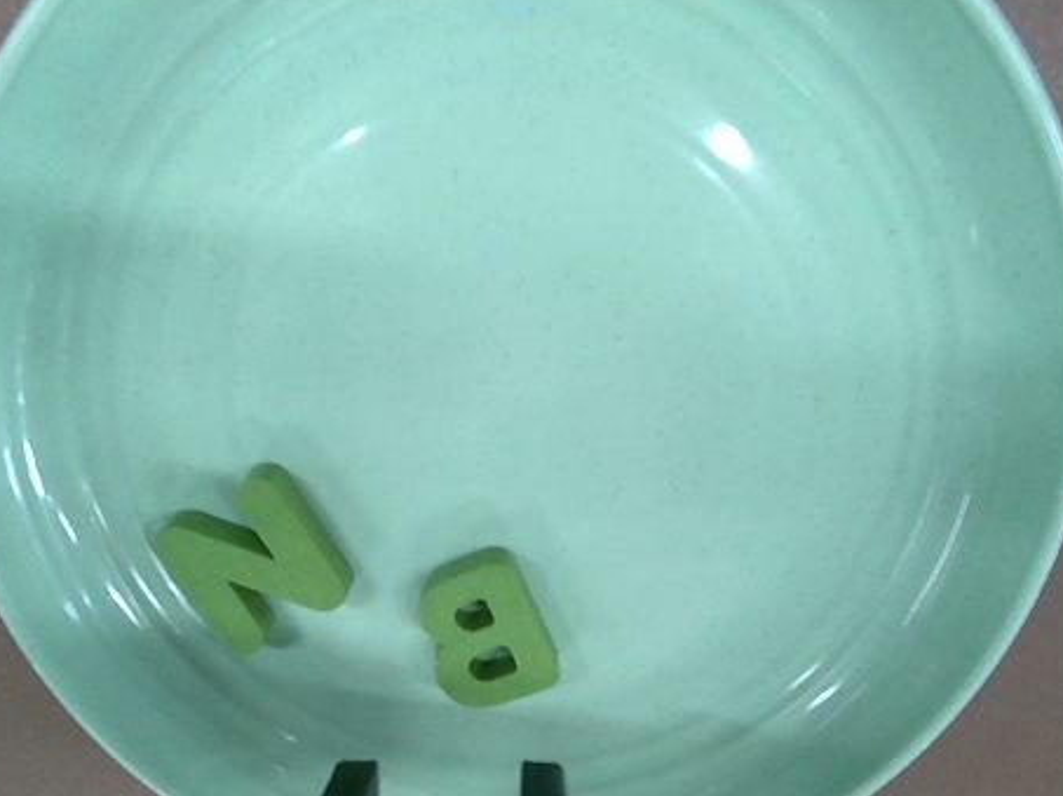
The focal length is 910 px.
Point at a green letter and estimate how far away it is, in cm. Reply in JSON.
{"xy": [498, 653], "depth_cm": 19.1}
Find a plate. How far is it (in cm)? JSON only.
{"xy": [648, 271], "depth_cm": 16.7}
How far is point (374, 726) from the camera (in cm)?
19.8
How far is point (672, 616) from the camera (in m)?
0.190
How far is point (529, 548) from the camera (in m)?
0.186
